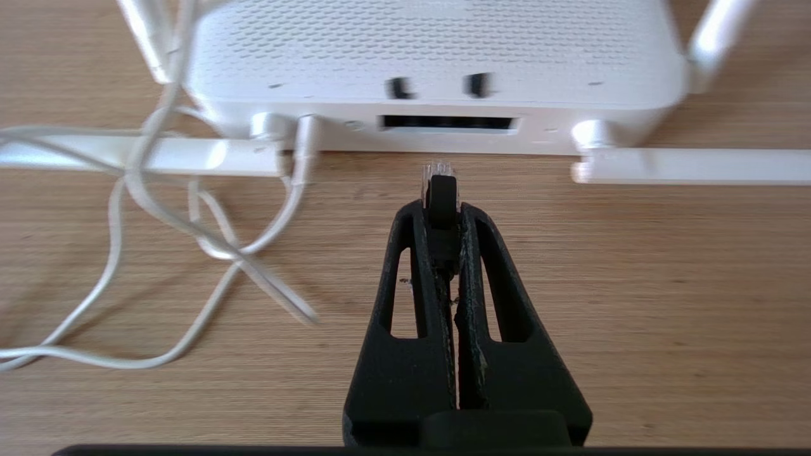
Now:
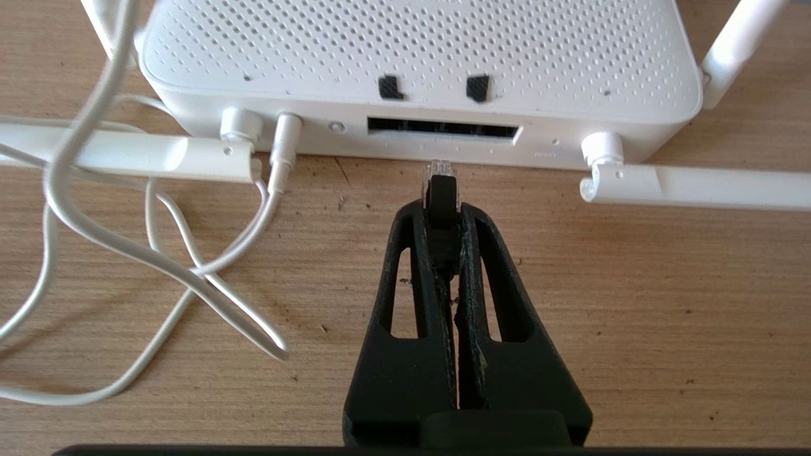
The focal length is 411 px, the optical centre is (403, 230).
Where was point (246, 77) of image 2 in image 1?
[271, 85]
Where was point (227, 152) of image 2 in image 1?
[257, 151]
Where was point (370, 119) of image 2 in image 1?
[381, 117]
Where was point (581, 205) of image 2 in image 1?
[577, 187]
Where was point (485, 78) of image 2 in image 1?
[482, 76]
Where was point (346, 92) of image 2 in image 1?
[359, 94]
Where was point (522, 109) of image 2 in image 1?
[518, 102]
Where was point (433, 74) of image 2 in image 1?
[435, 74]
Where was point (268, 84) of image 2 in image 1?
[291, 90]
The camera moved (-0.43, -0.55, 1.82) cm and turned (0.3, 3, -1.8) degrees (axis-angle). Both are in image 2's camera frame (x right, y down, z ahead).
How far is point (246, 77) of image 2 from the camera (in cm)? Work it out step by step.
Same point in image 1: (271, 85)
Lens distortion: small
With the camera's turn undone = (271, 85) rotated by (-0.3, -3, 1.8) degrees = (252, 80)
Disparity in x = 252 - 246 = 6 px, too small to triangulate
Depth by eye ≈ 13.3 cm
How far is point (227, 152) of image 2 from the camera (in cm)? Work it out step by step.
Same point in image 1: (257, 151)
Lens distortion: small
With the camera's turn undone = (257, 151) rotated by (-0.3, -3, 1.8) degrees = (235, 147)
Disparity in x = 235 - 227 = 8 px, too small to triangulate
Depth by eye ≈ 13.2 cm
